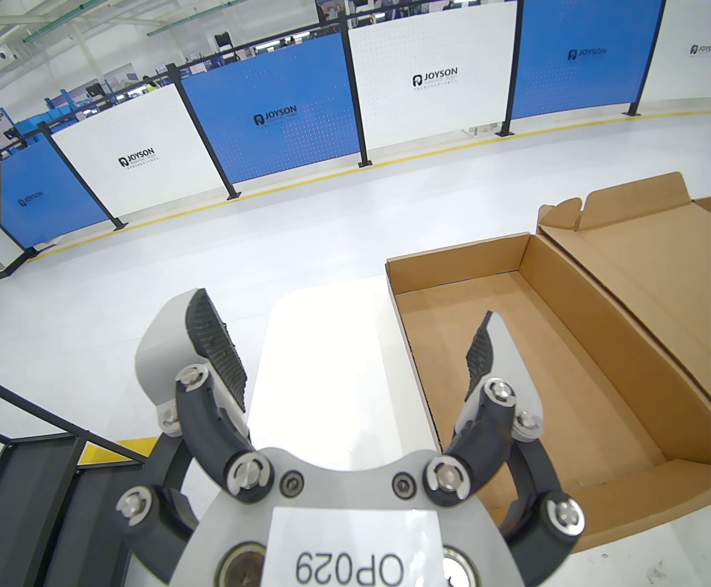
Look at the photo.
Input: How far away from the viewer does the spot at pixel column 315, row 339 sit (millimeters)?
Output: 391mm
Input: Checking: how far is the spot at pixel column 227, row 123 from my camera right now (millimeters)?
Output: 2432mm
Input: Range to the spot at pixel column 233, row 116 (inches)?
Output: 94.4in
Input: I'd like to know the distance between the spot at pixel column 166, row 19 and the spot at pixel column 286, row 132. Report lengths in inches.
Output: 91.9in
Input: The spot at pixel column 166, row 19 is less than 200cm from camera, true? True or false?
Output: false
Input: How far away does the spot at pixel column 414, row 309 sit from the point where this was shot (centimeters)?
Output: 39.3cm
